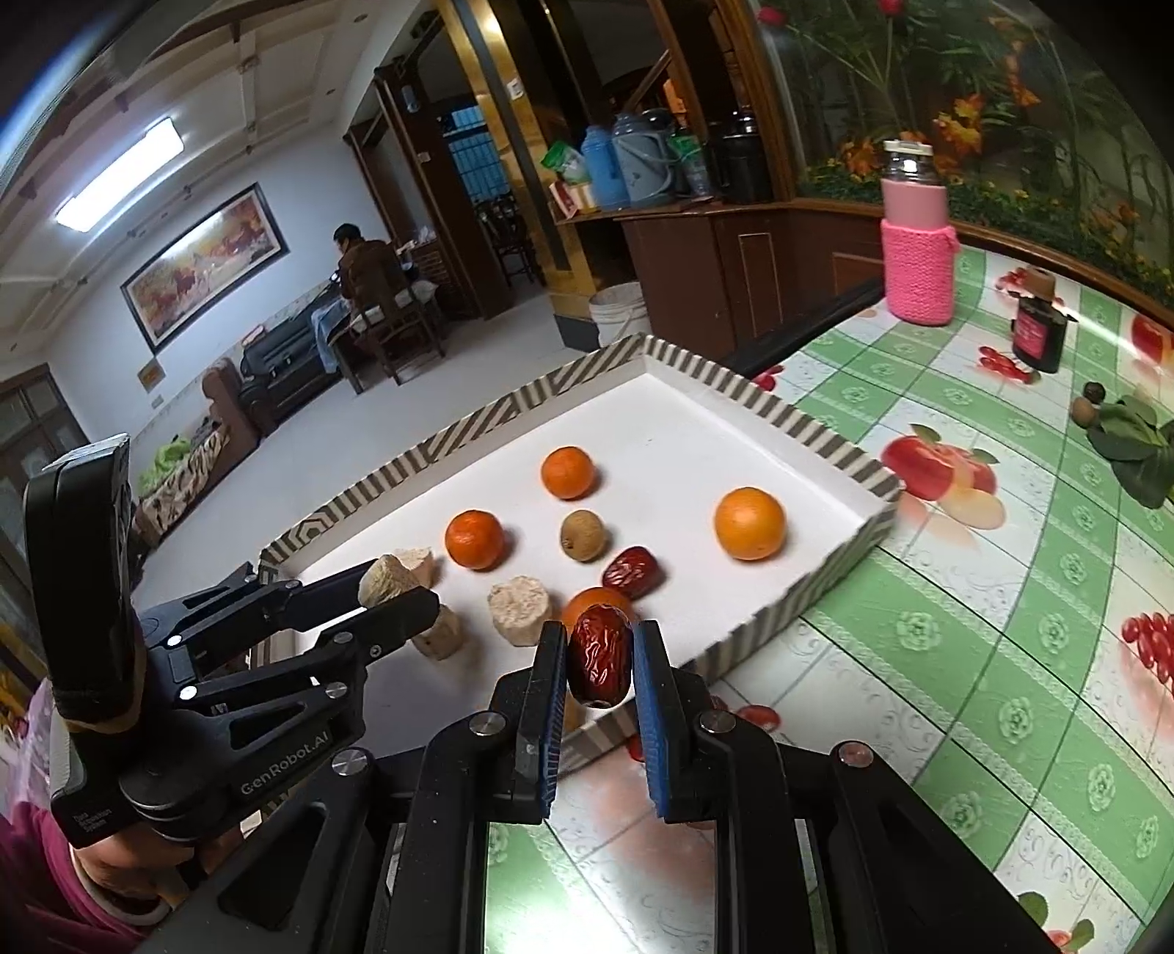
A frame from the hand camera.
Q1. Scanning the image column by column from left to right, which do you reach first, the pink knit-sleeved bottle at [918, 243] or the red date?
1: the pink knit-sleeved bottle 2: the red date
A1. 2

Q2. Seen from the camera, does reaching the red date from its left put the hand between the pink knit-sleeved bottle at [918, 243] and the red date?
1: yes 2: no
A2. 2

